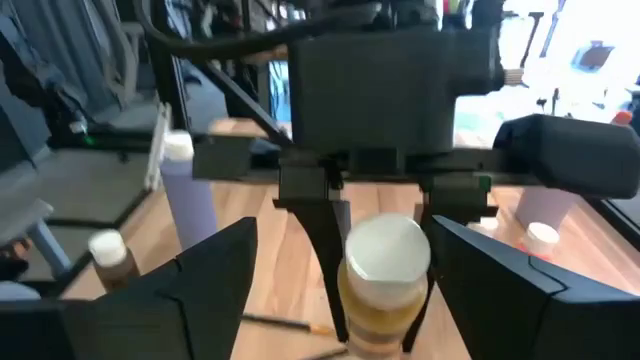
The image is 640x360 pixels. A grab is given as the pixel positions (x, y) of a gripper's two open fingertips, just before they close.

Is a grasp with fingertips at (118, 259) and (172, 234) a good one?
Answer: No

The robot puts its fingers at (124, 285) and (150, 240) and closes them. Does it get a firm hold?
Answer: No

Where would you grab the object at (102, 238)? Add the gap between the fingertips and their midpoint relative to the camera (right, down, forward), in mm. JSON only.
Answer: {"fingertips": [[83, 276], [143, 249]], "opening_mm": 54, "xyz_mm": [-200, 84, 316]}

